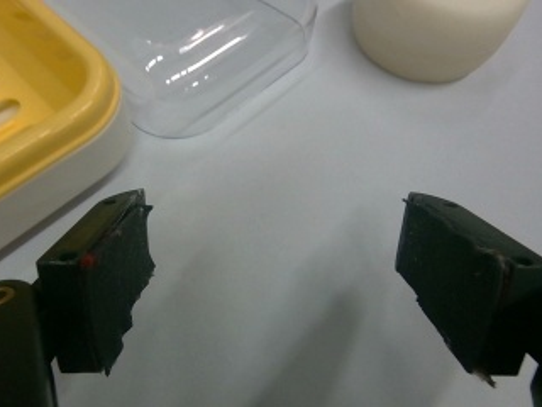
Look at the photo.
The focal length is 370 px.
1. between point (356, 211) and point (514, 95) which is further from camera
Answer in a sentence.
That's point (514, 95).
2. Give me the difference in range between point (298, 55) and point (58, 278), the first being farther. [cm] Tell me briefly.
11.1cm.
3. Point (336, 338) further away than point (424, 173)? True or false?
false
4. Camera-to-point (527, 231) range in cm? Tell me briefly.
Around 14.0cm.
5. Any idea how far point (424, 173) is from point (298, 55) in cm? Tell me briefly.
7.8cm or so.
